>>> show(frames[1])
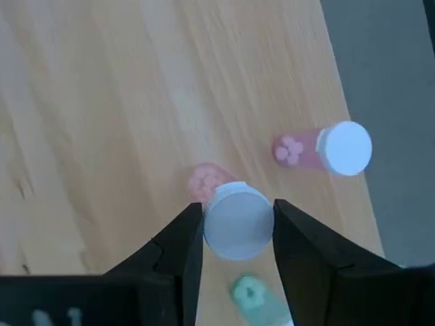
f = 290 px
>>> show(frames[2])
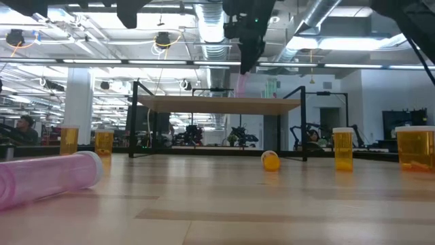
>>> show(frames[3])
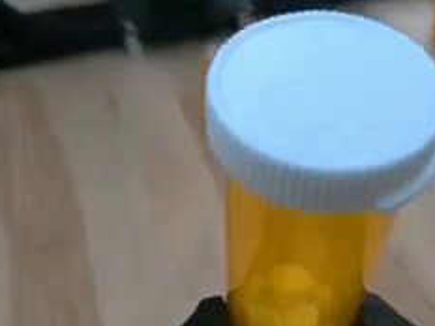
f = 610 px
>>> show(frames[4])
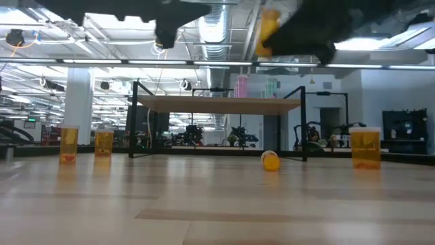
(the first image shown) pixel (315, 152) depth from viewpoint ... 155 millimeters.
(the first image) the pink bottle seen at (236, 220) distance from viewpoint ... 103 millimeters.
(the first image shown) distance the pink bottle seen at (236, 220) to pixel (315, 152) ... 73 millimeters.
